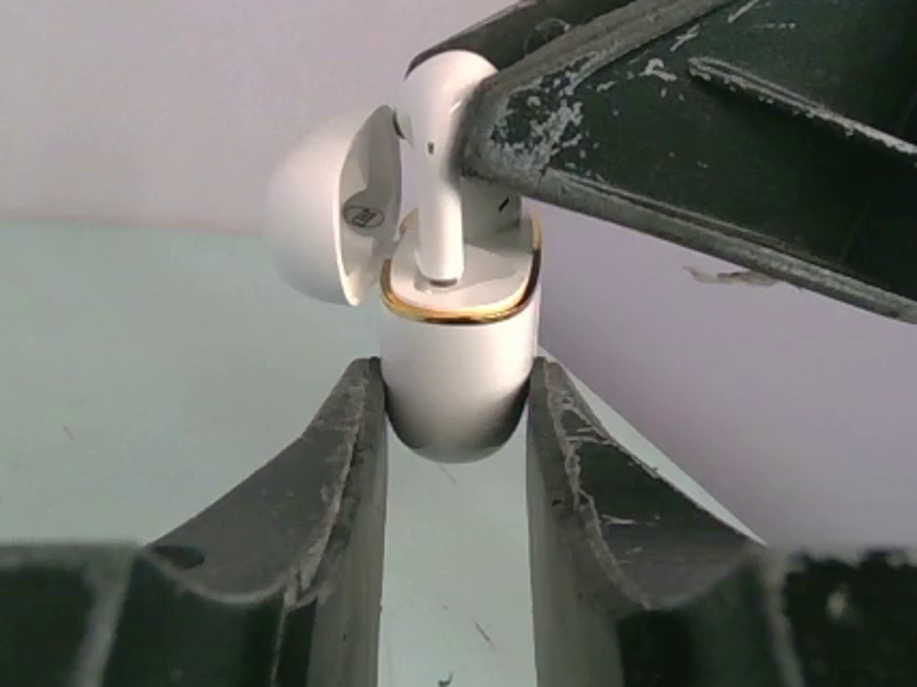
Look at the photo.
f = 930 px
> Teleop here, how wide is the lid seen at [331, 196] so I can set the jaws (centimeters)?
1.9cm
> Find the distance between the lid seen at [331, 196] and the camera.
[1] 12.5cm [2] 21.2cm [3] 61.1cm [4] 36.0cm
[1]
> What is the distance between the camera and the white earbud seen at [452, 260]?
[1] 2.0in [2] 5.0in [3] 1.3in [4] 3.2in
[2]
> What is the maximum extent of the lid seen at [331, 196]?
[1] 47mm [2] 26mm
[2]
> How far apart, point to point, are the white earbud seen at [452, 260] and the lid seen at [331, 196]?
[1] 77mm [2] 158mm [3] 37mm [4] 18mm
[4]
